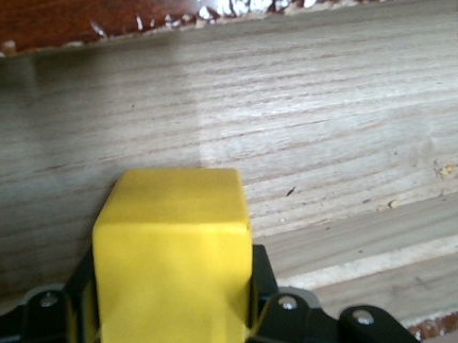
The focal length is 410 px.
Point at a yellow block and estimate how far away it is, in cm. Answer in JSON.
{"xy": [170, 235], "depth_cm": 12.9}
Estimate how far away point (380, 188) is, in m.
0.219
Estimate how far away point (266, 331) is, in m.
0.101
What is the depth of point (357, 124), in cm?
21.0
